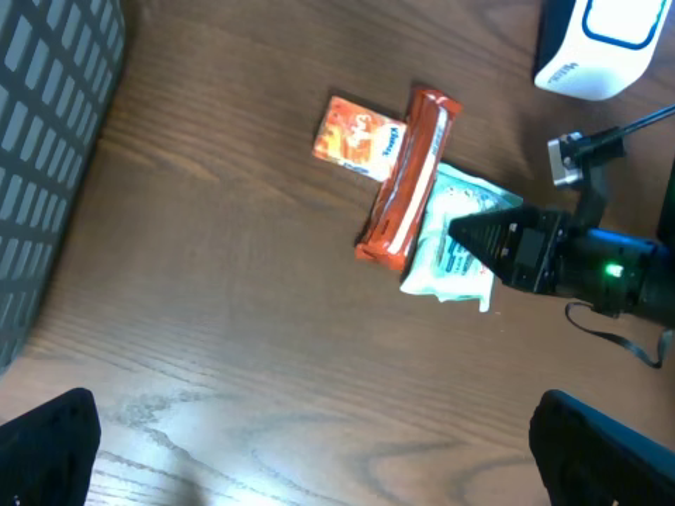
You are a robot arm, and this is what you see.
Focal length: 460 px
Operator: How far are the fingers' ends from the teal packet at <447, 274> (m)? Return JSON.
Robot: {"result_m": 0.355}
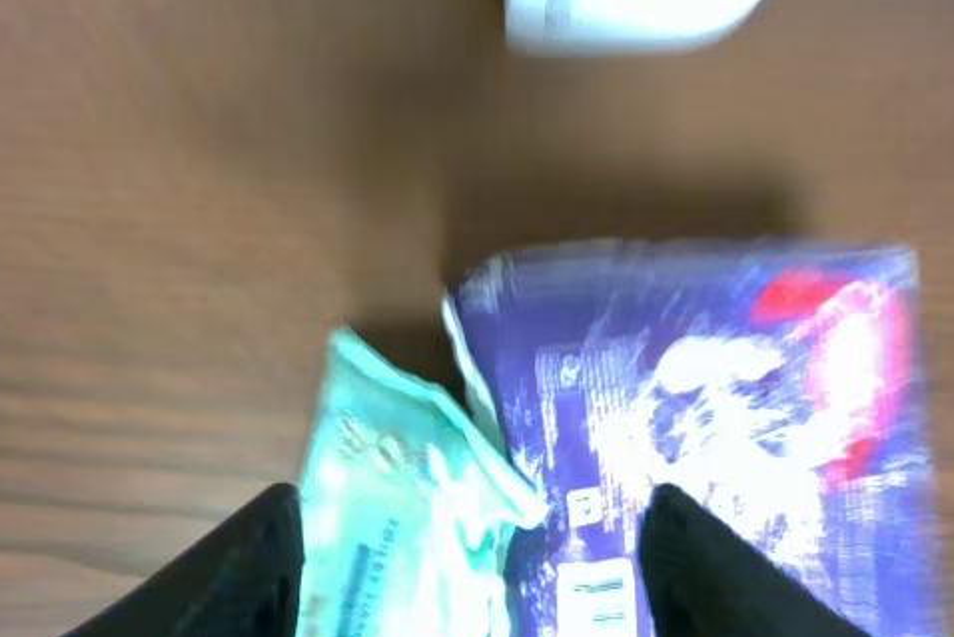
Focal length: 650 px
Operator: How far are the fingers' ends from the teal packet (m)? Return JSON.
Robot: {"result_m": 0.088}
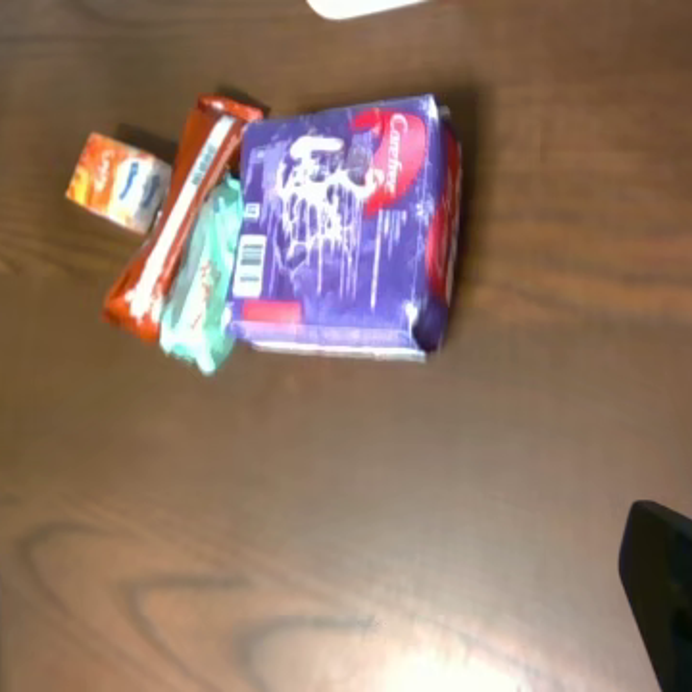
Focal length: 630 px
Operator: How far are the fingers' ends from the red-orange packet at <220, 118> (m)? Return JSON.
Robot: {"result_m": 0.382}
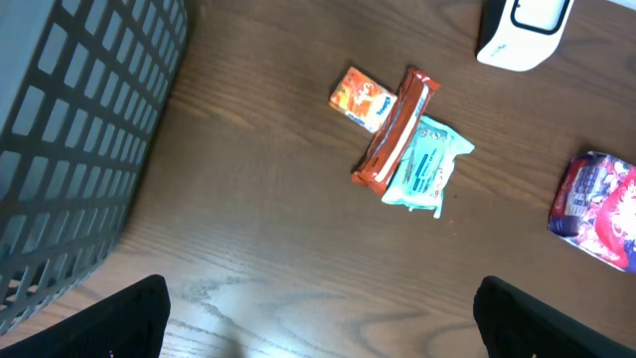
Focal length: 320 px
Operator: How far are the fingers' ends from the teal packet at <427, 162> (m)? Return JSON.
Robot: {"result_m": 0.351}
